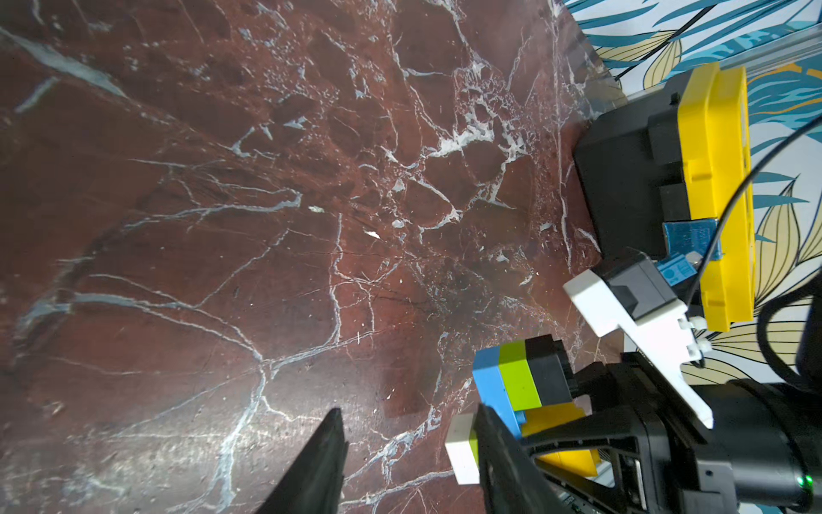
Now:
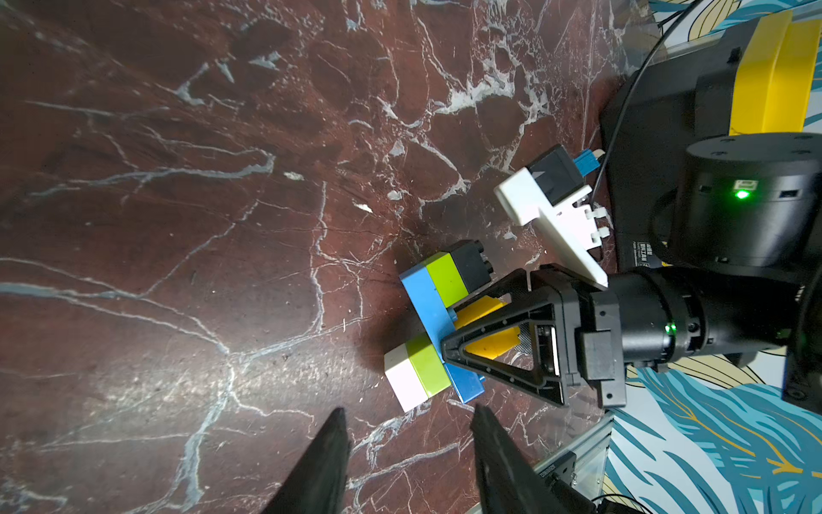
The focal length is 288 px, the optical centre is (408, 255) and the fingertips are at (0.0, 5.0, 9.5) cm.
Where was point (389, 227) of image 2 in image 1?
[394, 251]
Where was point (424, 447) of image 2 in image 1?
[436, 465]
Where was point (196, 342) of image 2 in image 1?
[236, 348]
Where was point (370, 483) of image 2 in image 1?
[386, 500]
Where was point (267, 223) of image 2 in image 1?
[295, 247]
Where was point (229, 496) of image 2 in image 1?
[257, 501]
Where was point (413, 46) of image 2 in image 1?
[408, 107]
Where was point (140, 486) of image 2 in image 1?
[183, 483]
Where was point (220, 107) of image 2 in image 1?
[262, 158]
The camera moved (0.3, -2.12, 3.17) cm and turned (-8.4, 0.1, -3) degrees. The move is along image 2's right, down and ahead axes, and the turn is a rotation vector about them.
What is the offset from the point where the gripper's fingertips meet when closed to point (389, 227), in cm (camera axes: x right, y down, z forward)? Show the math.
Match in image 1: (394, 251)
Lens distortion: small, but non-square pixels can throw off triangulation
Depth ≈ 21.7 cm
Right of the camera = (x − centre x) × depth / focal length = (389 − 408) × 21.7 / 288 = -1.4 cm
Down from the camera = (y − centre y) × depth / focal length = (227 − 255) × 21.7 / 288 = -2.1 cm
Offset = (right, down, depth) − fingertips = (-1.4, -2.1, 21.7) − (0.0, 5.0, 9.5) = (-1.4, -7.1, 12.2) cm
Between the fingers? no
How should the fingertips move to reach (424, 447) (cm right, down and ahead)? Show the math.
Match in image 1: (436, 465)
Lens distortion: small
With the camera's turn undone = (436, 465) rotated by (8.4, -0.1, 3) degrees = (424, 407)
Shift in y = 407 − 447 = -40 px
Pixels from centre = 407 − 255 = 152 px
Depth = (focal length × move down − pixels from centre × move ahead) / shift = (288 × (-2.12) − 152 × 3.17) / (-40) = (-610.56 − 481.84) / (-40) = -1092.4 / (-40) = 27.3 cm
Right of the camera ≈ 1.4 cm
Down from the camera ≈ 17.1 cm
Offset = (right, down, depth) − fingertips = (1.4, 17.1, 27.3) − (0.0, 5.0, 9.5) = (1.4, 12.1, 17.8) cm
Between the fingers? no
